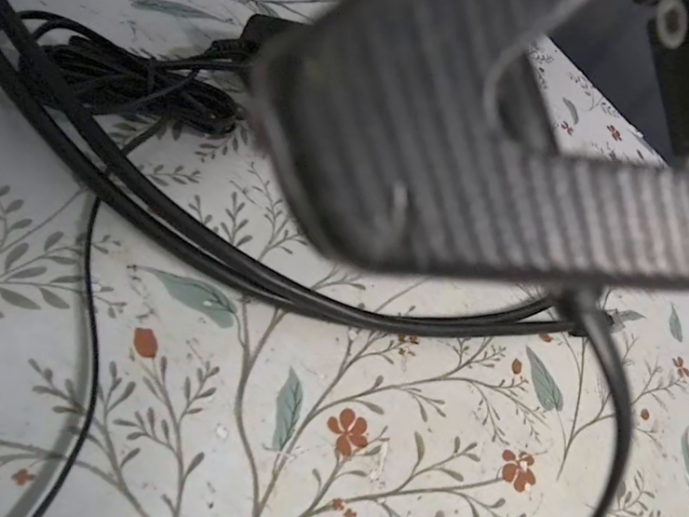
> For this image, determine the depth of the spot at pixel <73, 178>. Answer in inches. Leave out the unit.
9.6
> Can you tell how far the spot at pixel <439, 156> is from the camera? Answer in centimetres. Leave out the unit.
4.6
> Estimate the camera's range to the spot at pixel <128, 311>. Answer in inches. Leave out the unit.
8.8
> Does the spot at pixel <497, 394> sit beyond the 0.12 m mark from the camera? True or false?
true
